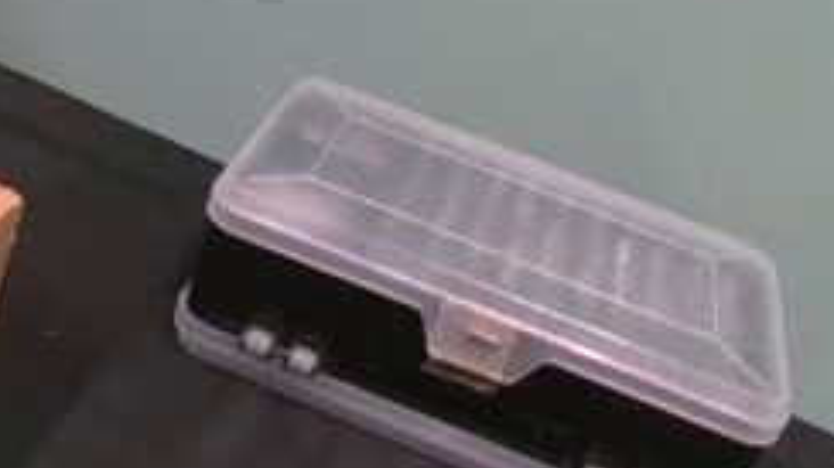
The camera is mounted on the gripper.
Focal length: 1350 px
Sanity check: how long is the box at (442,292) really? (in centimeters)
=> 15.3
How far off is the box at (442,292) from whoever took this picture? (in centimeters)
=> 33.7
